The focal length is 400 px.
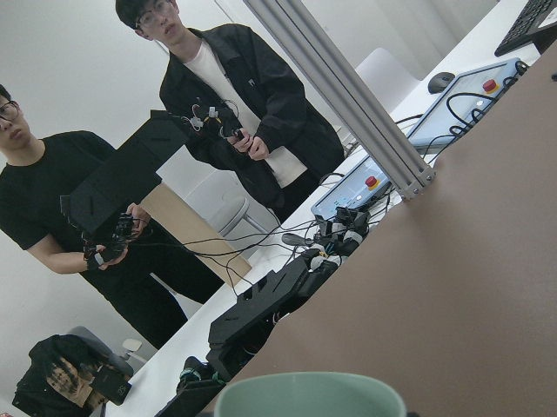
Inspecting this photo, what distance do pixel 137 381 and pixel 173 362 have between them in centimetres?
19.1

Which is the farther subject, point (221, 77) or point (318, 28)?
point (221, 77)

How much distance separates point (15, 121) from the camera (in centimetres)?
140.9

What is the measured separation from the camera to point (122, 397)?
1265 mm

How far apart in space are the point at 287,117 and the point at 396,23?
1.655 meters

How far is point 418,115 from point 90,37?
6.205 ft

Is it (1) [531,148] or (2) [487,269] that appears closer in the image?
(2) [487,269]

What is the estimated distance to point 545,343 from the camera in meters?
0.371

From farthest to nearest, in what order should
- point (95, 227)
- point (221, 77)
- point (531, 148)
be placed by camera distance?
point (221, 77)
point (95, 227)
point (531, 148)

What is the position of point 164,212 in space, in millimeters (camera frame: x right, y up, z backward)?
(-342, -5, -1214)

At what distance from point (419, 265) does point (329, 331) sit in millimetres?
166

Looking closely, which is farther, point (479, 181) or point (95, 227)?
point (95, 227)

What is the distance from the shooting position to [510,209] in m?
0.527

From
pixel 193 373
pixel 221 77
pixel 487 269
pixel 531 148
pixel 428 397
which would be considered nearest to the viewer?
pixel 428 397

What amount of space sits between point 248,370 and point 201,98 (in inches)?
42.23

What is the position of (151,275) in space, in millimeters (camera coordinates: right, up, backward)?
(-559, -287, -1780)

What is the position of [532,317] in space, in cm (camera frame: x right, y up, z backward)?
(25.1, -10.6, -39.9)

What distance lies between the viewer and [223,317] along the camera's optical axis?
2.736ft

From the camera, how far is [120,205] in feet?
3.871

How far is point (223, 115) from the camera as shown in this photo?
4.092 feet

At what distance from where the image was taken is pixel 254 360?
0.694 meters

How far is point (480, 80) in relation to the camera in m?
1.047

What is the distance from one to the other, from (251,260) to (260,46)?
76.2cm
